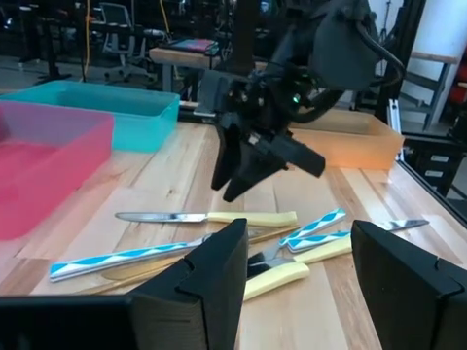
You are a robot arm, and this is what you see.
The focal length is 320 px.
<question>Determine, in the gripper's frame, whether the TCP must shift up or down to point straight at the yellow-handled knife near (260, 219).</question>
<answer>down</answer>
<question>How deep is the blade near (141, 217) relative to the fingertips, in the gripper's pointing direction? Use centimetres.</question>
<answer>23.2</answer>
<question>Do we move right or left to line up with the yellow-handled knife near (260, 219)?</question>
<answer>left</answer>
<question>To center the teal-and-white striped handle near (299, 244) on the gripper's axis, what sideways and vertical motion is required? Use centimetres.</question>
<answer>2.0 right, then 13.1 down</answer>
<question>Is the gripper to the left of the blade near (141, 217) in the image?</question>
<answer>Nope.</answer>
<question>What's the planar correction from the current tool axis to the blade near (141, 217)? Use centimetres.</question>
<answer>16.2 left, then 11.3 down</answer>
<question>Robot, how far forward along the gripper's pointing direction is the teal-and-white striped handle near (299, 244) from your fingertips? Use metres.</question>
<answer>0.203</answer>
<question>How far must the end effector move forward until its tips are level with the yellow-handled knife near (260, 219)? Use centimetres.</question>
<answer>24.8</answer>
